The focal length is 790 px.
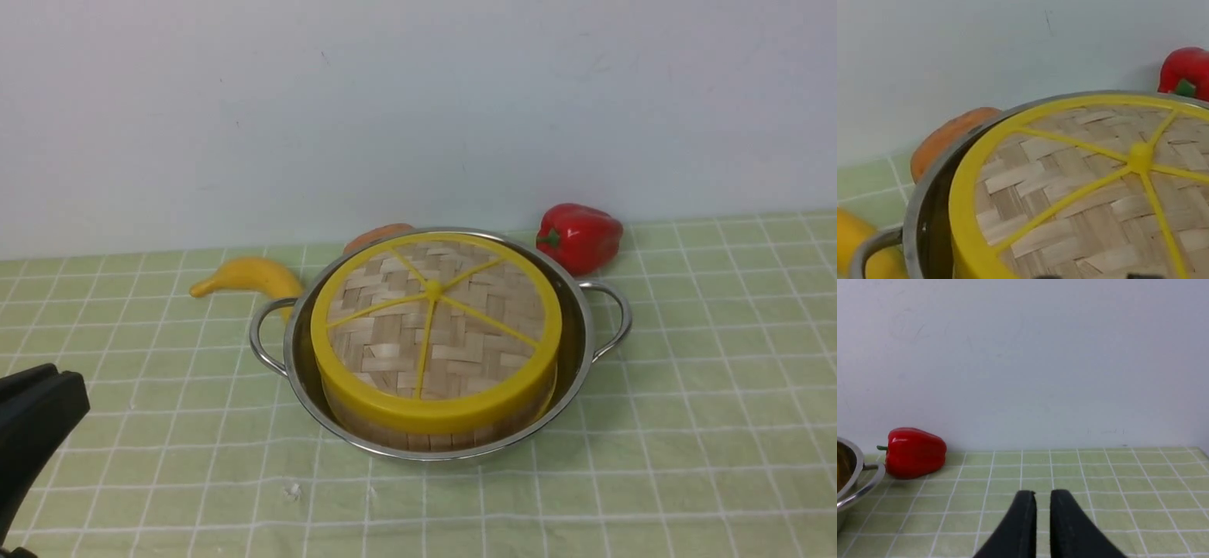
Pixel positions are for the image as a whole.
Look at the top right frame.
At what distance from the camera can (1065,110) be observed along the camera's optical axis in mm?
510

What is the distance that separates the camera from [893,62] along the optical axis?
58.5cm

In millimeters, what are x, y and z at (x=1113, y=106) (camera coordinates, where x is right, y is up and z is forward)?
(58, 21, 509)

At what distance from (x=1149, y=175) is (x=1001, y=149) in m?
0.092

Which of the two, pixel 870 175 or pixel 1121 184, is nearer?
pixel 1121 184

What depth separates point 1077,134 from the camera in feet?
1.569

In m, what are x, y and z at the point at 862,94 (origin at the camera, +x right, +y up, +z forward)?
(-0.117, 0.033, 0.591)

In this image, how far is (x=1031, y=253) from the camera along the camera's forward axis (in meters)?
0.409

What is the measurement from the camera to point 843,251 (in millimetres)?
504

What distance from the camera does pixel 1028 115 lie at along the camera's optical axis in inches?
20.14

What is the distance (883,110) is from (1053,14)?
0.488 feet

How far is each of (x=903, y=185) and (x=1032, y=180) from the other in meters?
0.178

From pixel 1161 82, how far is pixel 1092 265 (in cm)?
28.5

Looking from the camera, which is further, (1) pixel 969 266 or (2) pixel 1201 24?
(2) pixel 1201 24

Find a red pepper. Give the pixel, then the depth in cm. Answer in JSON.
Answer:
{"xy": [1205, 76], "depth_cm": 60.9}

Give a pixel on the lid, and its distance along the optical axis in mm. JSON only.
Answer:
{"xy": [1140, 208], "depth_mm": 423}

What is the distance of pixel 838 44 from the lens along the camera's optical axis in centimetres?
56.0

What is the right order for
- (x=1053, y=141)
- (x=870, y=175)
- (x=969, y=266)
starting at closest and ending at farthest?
(x=969, y=266), (x=1053, y=141), (x=870, y=175)

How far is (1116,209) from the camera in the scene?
42.1 centimetres
